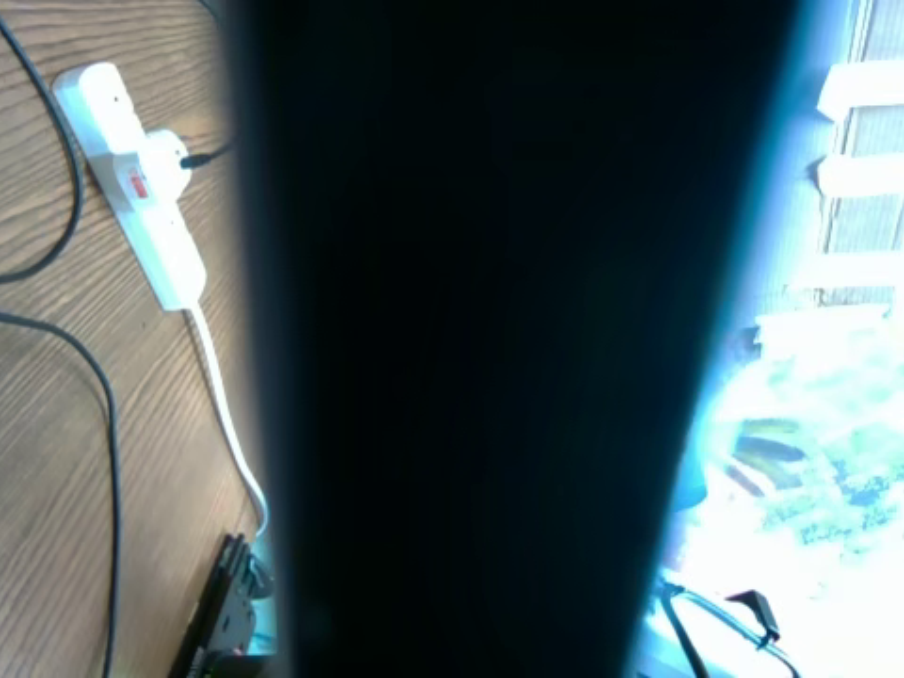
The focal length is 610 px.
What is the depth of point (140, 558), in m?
0.47
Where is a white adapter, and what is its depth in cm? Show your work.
Pixel: (134, 159)
Edge pixels: (91, 64), (204, 287)
Span in pixels = √((204 - 91)² + (287 - 64)²) = 250 px
Physical span ≈ 20.3 cm
Distance from the camera = focal length × physical span / span in pixels = 610 × 20.3 / 250 = 49.5 cm
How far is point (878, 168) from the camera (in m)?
0.77
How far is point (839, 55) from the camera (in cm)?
71.8
